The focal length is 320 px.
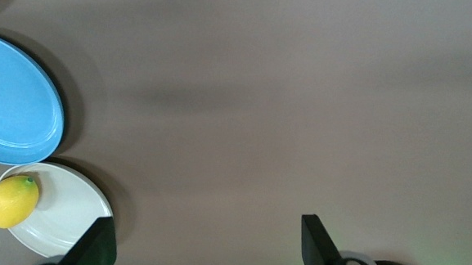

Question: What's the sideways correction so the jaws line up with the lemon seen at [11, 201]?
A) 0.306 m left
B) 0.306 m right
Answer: A

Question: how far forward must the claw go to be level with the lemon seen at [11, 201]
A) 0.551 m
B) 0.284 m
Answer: B

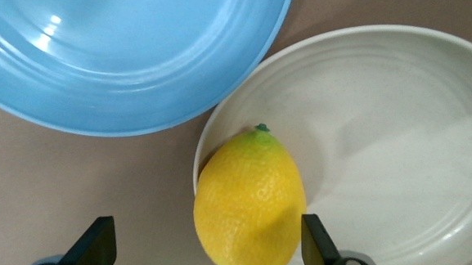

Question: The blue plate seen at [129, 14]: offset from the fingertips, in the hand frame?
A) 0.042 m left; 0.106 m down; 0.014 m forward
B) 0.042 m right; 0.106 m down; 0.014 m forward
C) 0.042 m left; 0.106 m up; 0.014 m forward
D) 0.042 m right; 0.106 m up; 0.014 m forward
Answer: C

